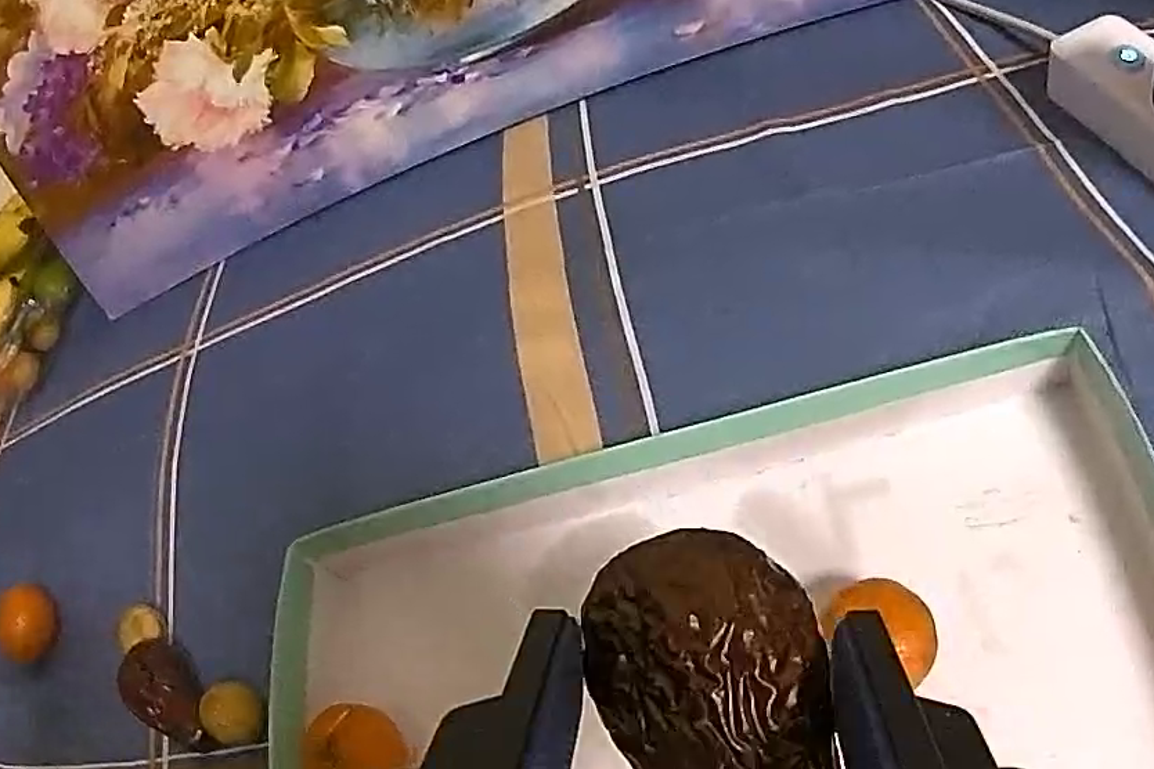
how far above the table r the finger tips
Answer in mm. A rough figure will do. Roughly 126 mm
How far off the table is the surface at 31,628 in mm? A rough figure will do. Roughly 16 mm
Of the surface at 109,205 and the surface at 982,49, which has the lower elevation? The surface at 982,49
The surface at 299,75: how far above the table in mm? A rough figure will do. Roughly 74 mm
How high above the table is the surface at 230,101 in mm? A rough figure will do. Roughly 80 mm
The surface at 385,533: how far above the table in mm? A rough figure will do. Roughly 18 mm
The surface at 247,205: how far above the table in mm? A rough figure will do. Roughly 21 mm
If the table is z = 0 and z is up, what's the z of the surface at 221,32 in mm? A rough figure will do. Roughly 116 mm
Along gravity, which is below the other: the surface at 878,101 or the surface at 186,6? The surface at 878,101
